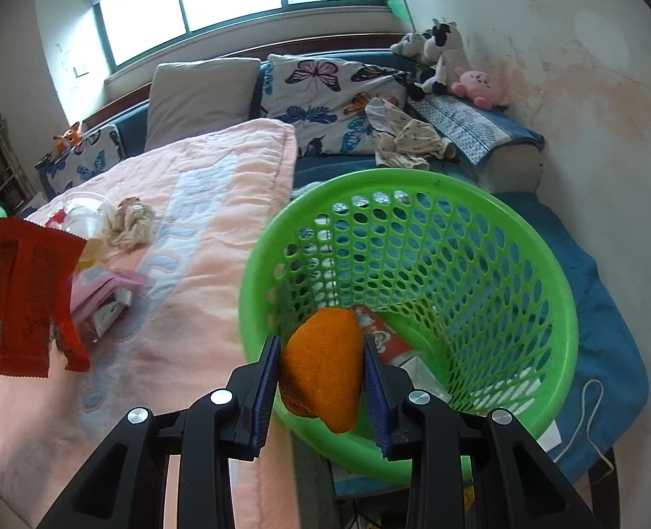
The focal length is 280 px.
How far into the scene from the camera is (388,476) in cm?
11.2

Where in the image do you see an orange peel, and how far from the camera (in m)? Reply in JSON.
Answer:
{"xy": [323, 370], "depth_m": 0.098}

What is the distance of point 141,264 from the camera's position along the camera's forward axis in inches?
9.94

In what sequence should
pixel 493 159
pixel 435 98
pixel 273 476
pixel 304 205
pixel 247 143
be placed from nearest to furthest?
pixel 273 476 → pixel 304 205 → pixel 247 143 → pixel 493 159 → pixel 435 98

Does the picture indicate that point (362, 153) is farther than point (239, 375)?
Yes

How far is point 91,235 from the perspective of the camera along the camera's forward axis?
0.225 metres

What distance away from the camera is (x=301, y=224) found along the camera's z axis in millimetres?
240

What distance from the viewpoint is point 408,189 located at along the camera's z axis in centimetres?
27.6

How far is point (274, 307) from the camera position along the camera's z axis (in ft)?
0.655

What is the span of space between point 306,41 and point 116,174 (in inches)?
48.52

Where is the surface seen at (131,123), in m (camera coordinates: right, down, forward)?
(-0.936, -0.694, 1.007)

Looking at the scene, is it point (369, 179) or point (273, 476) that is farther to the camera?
point (369, 179)

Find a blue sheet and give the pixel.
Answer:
(611, 325)

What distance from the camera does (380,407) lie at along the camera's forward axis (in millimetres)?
77

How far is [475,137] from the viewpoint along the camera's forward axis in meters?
0.712

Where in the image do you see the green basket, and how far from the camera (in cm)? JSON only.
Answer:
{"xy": [547, 270], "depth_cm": 19.7}

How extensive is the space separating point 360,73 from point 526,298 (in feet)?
3.556

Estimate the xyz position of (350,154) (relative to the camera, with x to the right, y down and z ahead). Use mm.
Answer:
(90, -393, 959)

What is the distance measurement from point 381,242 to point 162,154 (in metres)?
0.455

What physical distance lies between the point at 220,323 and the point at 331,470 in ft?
0.894
